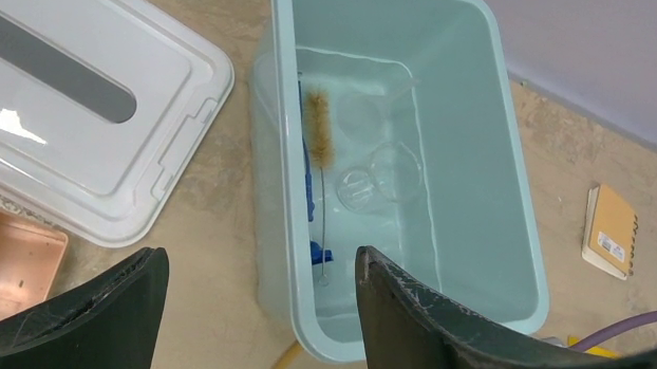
If x were measured leftward from the right edge, which of the white lid and the image centre would have the higher x, the centre or the object?
The object
As the camera sees it, are both 'the gripper isn't right of the white lid' and 'the white lid isn't left of the gripper' true?
No
